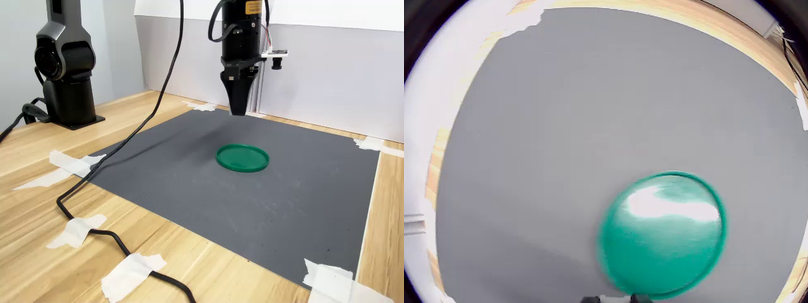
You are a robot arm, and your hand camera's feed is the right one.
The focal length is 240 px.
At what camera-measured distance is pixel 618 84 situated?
0.523ft

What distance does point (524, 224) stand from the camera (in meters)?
0.144

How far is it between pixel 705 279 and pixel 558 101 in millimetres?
170

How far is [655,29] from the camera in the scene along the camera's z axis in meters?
0.171

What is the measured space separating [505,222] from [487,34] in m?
0.217

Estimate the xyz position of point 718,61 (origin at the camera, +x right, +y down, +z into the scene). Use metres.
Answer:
(0.098, -0.086, 0.162)

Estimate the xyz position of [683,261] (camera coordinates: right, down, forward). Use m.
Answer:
(0.052, 0.072, 0.131)

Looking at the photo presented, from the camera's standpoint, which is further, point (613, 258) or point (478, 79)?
point (478, 79)

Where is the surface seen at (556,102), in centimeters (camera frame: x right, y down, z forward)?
(-3.5, -3.6, 15.9)

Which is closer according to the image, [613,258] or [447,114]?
[613,258]

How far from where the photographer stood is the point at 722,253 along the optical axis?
13.1 cm

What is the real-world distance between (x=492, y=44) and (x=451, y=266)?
0.238 metres

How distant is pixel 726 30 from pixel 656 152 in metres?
0.182

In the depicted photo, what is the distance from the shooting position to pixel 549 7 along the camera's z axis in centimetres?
18.8

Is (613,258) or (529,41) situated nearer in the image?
(613,258)

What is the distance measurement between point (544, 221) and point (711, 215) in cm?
11.3

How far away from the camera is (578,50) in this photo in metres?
0.168

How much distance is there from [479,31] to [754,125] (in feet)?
0.993

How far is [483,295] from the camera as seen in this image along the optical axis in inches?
5.19

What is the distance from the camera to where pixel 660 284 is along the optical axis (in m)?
0.129

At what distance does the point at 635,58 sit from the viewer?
0.537 ft
